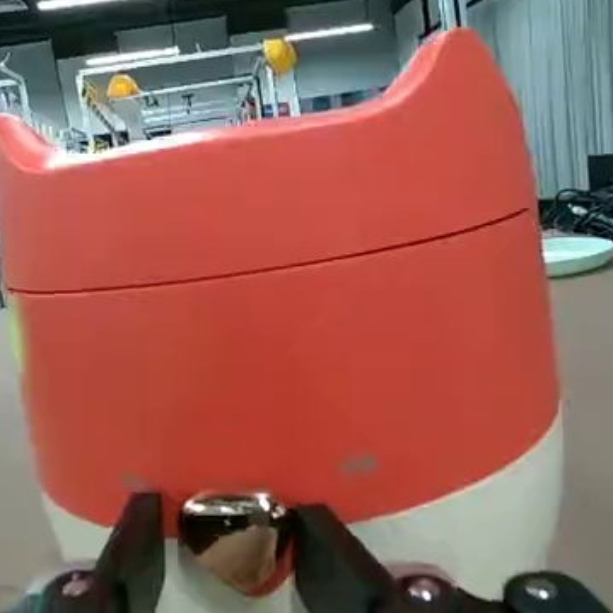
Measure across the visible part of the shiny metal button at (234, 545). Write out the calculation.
Actual span ≈ 2.2 cm
Opposite edges: (234, 494), (234, 588)
Span in pixels = 588 - 494 = 94 px
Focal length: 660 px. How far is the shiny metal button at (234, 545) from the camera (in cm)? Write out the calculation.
Distance from the camera = focal length * actual span / span in pixels = 660 * 2.2 / 94 = 15.4 cm
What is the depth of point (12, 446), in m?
0.501
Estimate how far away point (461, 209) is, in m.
0.152
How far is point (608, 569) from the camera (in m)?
0.253
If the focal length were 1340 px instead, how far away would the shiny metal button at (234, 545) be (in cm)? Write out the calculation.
Distance from the camera = focal length * actual span / span in pixels = 1340 * 2.2 / 94 = 31.4 cm
